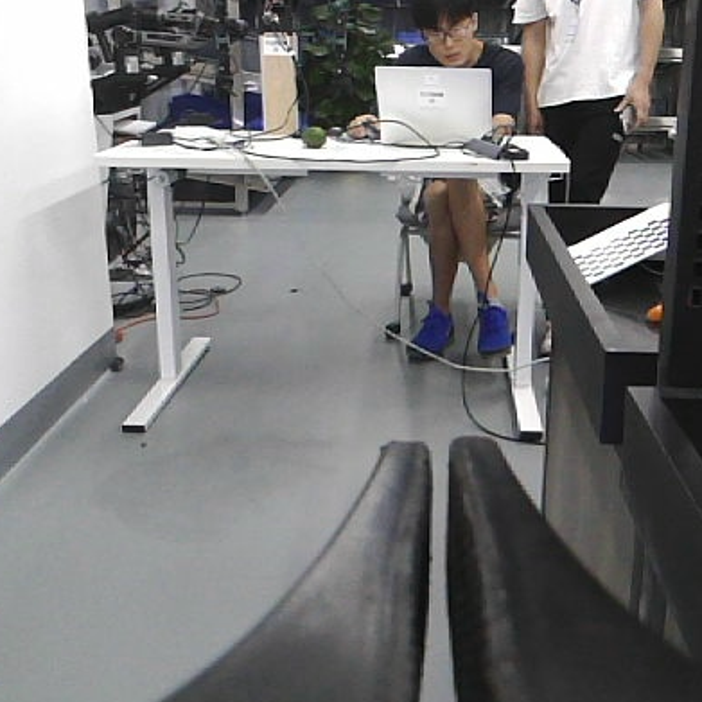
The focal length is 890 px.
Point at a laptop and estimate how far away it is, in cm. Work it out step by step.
Position in the image: (428, 105)
Edge pixels: (377, 105), (491, 105)
Apparent size = 491 − 377 = 114 px
Real size ≈ 31.8 cm
Depth = focal length × real size ÷ apparent size = 890 × 31.8 ÷ 114 = 248.3 cm
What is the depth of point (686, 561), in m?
0.631
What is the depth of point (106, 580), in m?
1.779
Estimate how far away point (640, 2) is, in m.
2.888
